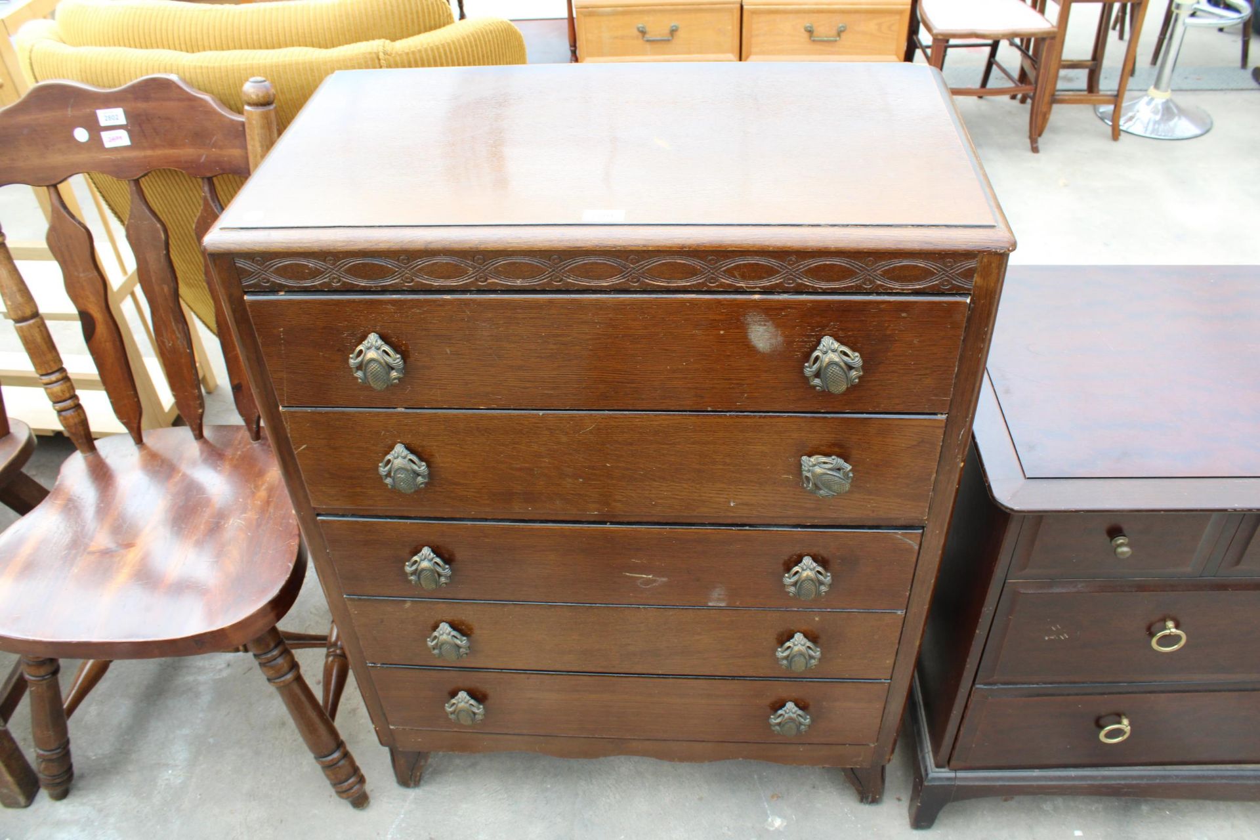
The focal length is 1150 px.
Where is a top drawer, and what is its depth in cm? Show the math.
Position in the image: (611, 350)
Opposite edges: (264, 345), (954, 356)
Apparent span = sqrt((954 - 264)^2 + (356 - 345)^2) = 690 px
Real span ≈ 67.0 cm
Depth = focal length * real span / apparent span = 1150 * 67.0 / 690 = 111.7 cm
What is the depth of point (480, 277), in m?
1.075
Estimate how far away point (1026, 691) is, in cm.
145.4
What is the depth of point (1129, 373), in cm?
136.0
